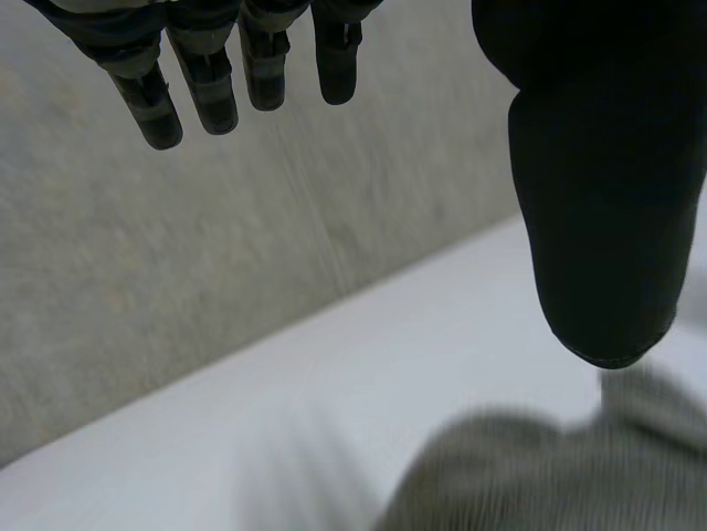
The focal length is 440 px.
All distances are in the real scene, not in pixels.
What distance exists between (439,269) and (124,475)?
512 millimetres

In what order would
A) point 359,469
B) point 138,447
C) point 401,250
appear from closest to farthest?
point 359,469 < point 138,447 < point 401,250

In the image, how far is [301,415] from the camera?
0.468 m

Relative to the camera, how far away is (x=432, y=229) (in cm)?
76.7

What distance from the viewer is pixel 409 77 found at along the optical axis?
70.2 cm

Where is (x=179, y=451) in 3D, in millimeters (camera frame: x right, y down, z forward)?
(-193, 202, 476)

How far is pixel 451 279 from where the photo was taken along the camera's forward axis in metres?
0.670

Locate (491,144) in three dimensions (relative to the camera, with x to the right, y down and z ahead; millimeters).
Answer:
(246, -225, 781)

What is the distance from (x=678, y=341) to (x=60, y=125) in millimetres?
748

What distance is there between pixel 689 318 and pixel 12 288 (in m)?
0.802

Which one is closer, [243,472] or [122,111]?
[243,472]

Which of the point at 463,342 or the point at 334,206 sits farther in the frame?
the point at 334,206

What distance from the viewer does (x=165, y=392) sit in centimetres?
63.2

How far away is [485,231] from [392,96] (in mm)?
294

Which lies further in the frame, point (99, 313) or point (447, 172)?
point (447, 172)

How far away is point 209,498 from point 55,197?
42.7 centimetres

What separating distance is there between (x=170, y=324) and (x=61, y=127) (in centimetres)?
29.4

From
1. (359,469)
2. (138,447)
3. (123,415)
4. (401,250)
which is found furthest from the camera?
(401,250)

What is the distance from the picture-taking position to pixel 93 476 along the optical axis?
0.489 metres

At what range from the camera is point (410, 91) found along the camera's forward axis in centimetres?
70.7

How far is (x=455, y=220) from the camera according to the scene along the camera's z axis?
78.3 centimetres

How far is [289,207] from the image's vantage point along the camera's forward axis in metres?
0.670

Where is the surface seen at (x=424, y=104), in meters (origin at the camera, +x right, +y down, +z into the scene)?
(0.117, -0.274, 0.721)
